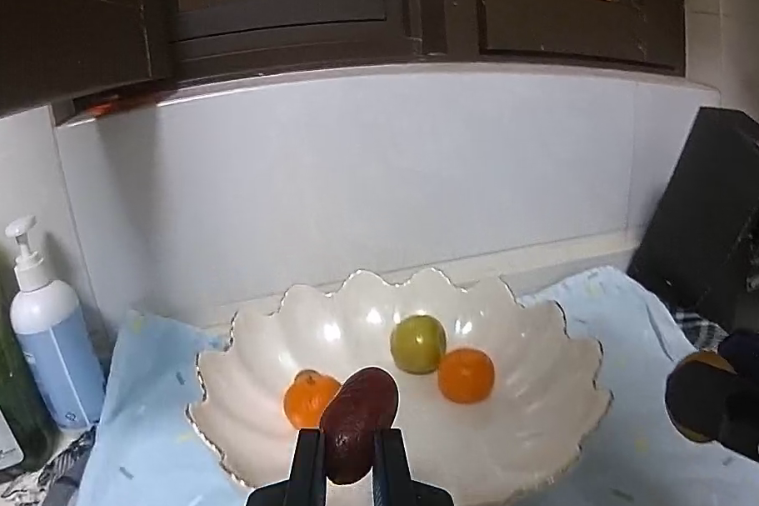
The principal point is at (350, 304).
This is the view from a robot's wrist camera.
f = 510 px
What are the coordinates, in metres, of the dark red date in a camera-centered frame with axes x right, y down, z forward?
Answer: [0.003, 0.027, 0.123]
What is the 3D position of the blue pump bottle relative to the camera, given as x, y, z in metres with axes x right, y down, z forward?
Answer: [-0.225, 0.020, 0.348]
